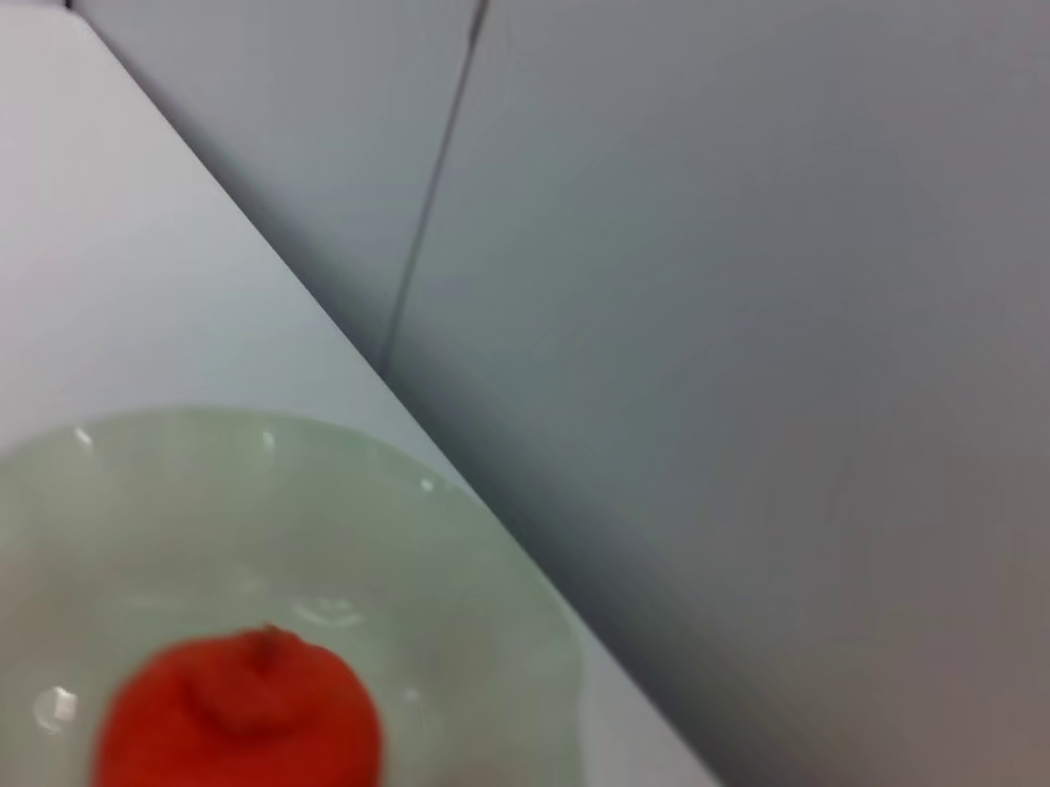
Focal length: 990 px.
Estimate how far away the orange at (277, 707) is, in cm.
28.5
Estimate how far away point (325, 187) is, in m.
0.556
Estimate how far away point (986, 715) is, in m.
0.342
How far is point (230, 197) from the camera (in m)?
0.632
